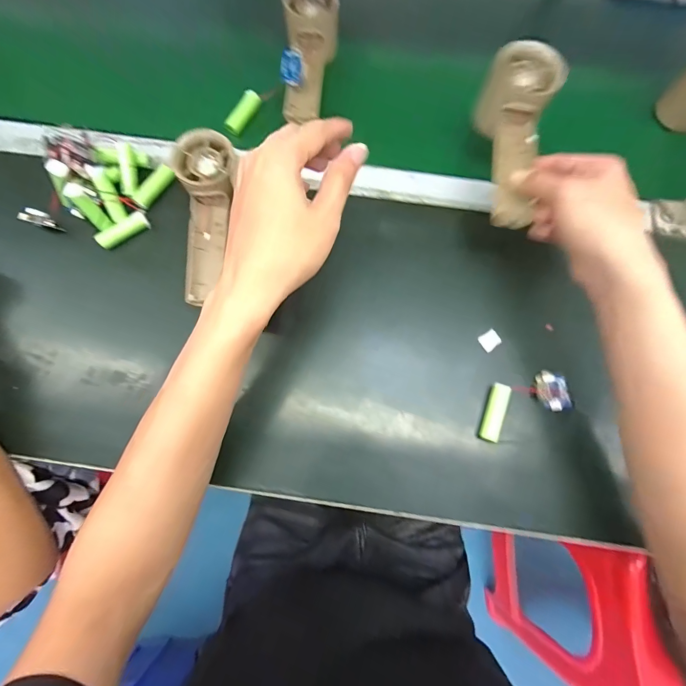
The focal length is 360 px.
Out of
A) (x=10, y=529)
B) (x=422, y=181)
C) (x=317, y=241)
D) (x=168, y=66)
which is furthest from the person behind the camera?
(x=168, y=66)

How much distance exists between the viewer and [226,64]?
1011 mm

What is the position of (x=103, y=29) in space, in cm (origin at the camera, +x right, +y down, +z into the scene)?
(-49.0, -64.3, 73.8)

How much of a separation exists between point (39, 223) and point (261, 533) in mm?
425

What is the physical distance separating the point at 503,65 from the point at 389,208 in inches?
5.91

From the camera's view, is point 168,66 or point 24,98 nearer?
point 24,98

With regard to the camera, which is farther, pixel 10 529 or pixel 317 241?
pixel 10 529

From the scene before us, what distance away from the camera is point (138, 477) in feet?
0.741

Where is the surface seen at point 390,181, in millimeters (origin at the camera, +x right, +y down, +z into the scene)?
(50, -172, 383)

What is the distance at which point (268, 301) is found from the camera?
21.6cm

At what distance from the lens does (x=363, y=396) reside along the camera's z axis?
379 mm

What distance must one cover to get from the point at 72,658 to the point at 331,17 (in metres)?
0.583

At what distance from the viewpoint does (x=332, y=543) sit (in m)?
0.423

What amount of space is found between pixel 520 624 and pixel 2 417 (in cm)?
103.4

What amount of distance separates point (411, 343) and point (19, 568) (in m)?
0.398

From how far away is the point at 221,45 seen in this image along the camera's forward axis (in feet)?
3.223

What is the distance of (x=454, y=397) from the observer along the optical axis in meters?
0.367

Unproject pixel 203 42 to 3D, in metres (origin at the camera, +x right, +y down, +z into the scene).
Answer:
(-0.366, -0.789, 0.945)

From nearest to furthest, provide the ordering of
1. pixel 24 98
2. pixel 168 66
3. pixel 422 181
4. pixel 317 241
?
pixel 317 241
pixel 422 181
pixel 24 98
pixel 168 66

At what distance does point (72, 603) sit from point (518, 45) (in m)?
0.524

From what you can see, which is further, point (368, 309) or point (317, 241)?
point (368, 309)

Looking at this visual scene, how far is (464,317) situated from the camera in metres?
0.374

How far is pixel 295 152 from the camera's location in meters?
0.208
